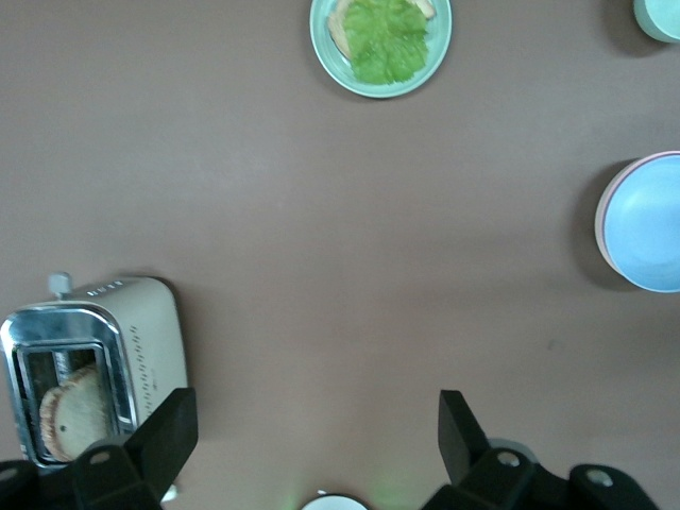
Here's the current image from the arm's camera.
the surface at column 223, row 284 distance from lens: 26 in
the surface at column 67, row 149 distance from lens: 25 in
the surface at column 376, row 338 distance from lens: 26 in
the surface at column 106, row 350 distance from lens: 19 in
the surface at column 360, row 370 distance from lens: 27 in
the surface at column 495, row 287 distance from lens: 26 in
